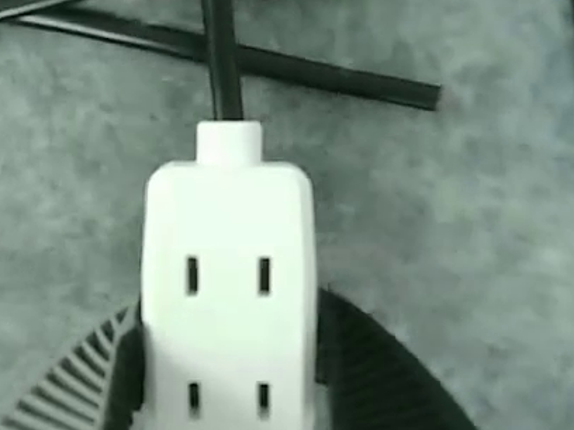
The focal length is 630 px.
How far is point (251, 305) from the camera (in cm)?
10.7
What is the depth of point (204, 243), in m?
0.107
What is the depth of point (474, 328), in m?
0.155
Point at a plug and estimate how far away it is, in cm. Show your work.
Pixel: (230, 232)
Opposite edges: (142, 285), (315, 285)
Span in pixels = 315 - 142 = 173 px
Actual span ≈ 2.9 cm
Distance = focal length · actual span / span in pixels = 630 · 2.9 / 173 = 10.6 cm
